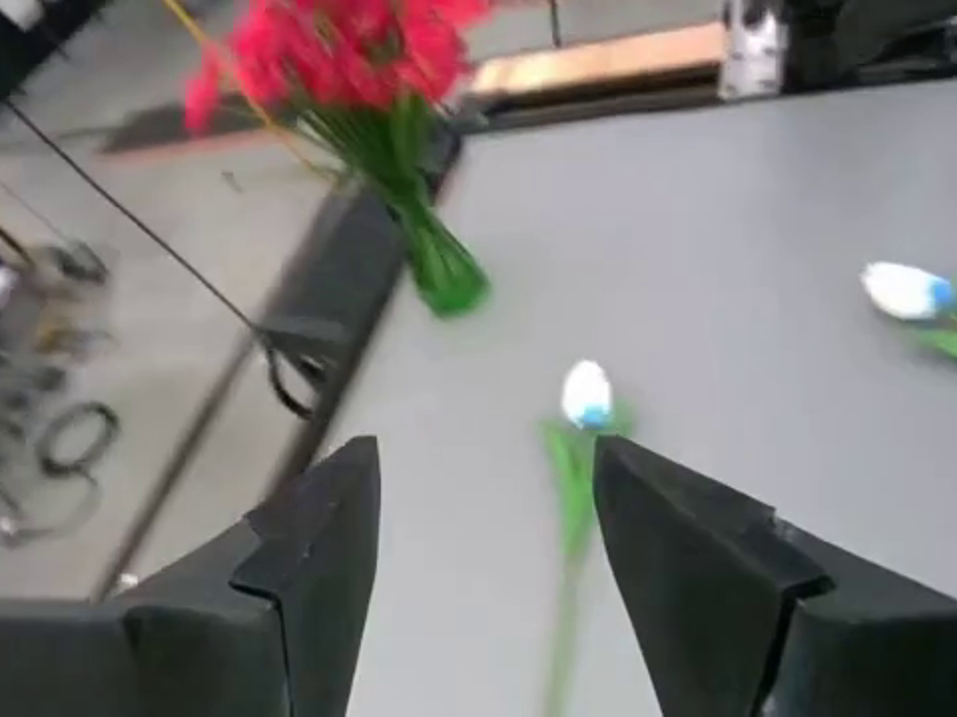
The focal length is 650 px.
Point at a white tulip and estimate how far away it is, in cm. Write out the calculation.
Pixel: (914, 295)
Opposite edges: (901, 317), (913, 268)
Size in the image = √((913 − 901)² + (317 − 268)²) = 50 px
True size ≈ 3.3 cm
Depth = focal length × true size / size in the image = 650 × 3.3 / 50 = 42.9 cm
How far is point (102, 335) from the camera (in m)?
2.520
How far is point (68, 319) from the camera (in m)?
2.693
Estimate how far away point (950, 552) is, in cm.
34.8
